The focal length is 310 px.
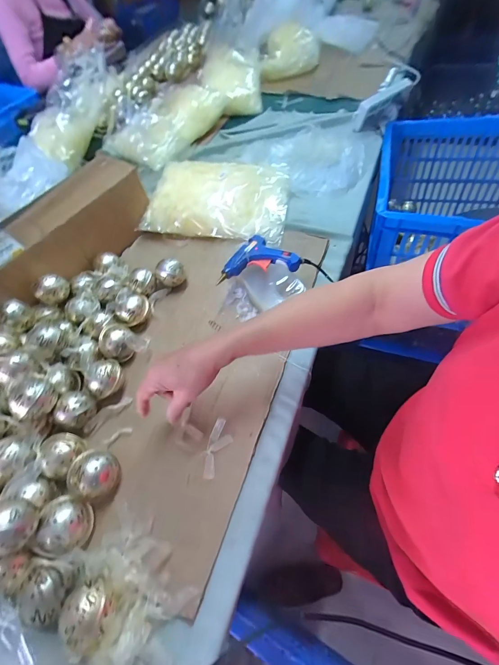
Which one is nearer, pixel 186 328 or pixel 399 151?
pixel 186 328

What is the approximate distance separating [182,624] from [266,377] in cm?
29.9

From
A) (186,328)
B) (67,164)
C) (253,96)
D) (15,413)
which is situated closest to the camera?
(15,413)

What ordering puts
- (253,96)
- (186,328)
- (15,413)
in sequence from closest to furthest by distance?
(15,413), (186,328), (253,96)

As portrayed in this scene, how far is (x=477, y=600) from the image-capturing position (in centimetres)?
22.0

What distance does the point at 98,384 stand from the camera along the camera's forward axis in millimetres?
453

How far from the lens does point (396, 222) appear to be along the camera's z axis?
0.586 m

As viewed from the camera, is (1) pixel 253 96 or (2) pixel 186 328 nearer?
(2) pixel 186 328

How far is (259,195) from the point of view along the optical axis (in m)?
0.661

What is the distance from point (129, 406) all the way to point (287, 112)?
964 mm

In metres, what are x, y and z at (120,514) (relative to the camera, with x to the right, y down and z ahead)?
(-0.162, 0.230, 0.389)

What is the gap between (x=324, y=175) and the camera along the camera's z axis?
736 millimetres

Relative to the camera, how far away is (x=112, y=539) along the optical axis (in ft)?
1.222

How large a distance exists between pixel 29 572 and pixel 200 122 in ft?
3.316

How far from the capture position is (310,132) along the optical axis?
0.774 meters

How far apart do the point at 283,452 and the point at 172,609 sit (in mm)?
207

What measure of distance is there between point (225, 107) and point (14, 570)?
109.1 cm

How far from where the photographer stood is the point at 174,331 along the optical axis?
54.1 cm

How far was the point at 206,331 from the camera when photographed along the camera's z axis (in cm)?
53.4

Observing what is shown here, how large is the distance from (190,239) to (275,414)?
41.9cm

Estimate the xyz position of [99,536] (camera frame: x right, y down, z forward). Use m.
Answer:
(-0.183, 0.250, 0.376)

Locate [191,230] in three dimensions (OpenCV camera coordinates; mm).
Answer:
(-123, -216, 649)
